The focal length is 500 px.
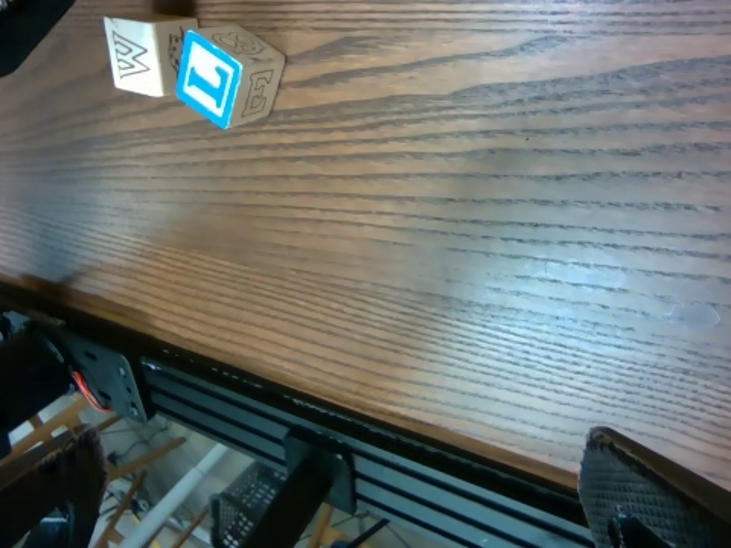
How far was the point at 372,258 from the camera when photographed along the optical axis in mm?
242

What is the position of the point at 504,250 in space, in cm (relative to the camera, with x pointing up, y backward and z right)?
(1.0, -20.9, 5.8)

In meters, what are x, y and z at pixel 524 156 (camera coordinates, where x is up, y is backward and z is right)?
(0.044, -0.189, 0.060)

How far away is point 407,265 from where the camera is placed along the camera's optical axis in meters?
0.23

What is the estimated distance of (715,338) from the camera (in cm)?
18.9

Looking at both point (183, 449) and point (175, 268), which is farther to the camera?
point (183, 449)

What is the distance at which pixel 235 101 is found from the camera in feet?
0.65

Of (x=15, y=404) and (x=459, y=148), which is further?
(x=15, y=404)

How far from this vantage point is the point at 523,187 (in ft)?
0.64

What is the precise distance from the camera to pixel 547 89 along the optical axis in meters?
0.17

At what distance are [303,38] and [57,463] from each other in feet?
0.60

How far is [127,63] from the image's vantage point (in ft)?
0.70

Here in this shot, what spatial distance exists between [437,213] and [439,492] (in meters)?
0.16

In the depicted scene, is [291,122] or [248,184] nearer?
[291,122]

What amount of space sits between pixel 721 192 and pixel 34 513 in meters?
0.20

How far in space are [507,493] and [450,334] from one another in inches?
3.48

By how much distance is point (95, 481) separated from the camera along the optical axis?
0.292 feet

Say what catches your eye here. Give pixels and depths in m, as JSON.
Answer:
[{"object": "blue-faced block", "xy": [210, 79], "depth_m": 0.198}]
